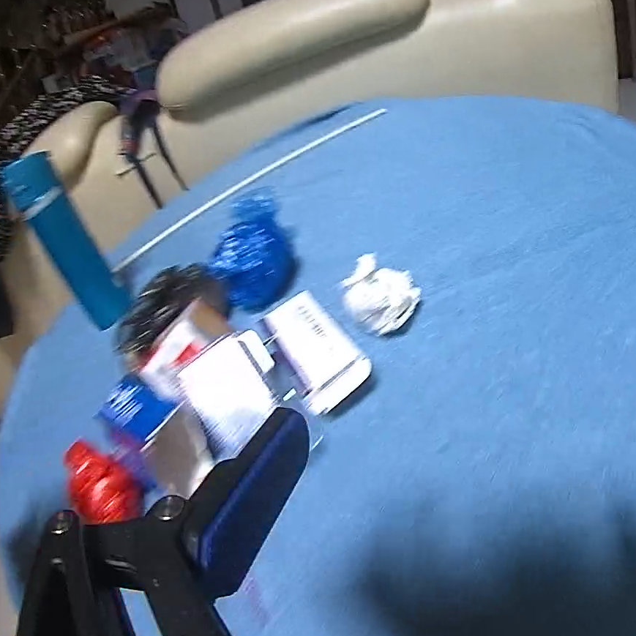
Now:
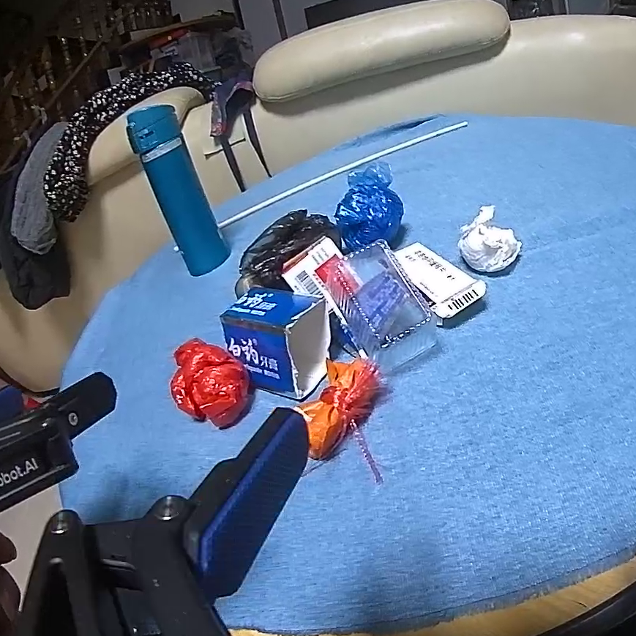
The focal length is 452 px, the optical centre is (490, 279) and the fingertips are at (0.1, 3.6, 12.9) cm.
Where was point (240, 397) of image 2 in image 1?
[128, 507]
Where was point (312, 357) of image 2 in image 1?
[185, 467]
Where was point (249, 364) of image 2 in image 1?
[132, 468]
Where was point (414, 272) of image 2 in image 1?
[292, 343]
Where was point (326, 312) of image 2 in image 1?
[188, 419]
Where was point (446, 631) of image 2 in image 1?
out of view
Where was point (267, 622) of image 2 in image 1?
out of view
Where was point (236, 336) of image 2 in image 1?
[112, 440]
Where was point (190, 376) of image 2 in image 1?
[79, 488]
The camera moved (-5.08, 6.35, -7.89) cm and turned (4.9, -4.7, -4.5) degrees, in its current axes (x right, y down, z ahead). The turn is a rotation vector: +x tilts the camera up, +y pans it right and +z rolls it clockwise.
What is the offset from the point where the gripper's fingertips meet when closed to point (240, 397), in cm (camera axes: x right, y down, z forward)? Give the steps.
In image 1: (128, 507)
Lens distortion: too large to triangulate
Depth by eye ≈ 27.6 cm
Right of the camera ≈ -17.7 cm
Down from the camera ≈ 8.3 cm
Offset = (right, down, depth) - fingertips = (-17.7, 8.3, 27.6) - (0.1, 3.6, 12.9) = (-17.8, 4.7, 14.7) cm
If I closed now, would that point be between the fingertips? no
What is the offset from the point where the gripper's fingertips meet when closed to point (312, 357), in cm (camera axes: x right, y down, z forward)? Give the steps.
In image 1: (185, 467)
Lens distortion: too large to triangulate
Depth by eye ≈ 29.3 cm
Right of the camera ≈ -12.4 cm
Down from the camera ≈ 5.4 cm
Offset = (right, down, depth) - fingertips = (-12.4, 5.4, 29.3) - (0.1, 3.6, 12.9) = (-12.5, 1.8, 16.4) cm
If I closed now, would that point be between the fingertips? no
